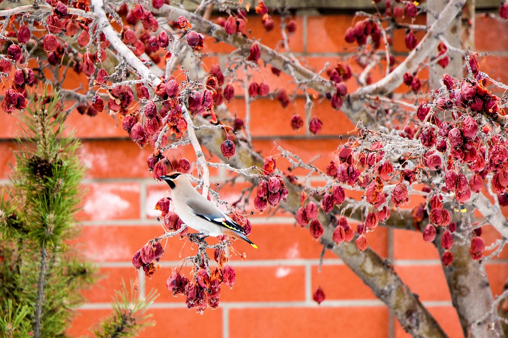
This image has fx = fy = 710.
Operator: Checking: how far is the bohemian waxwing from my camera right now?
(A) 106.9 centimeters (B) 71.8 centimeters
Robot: A
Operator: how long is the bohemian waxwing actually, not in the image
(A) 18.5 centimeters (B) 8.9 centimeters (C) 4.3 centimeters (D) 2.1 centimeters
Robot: A
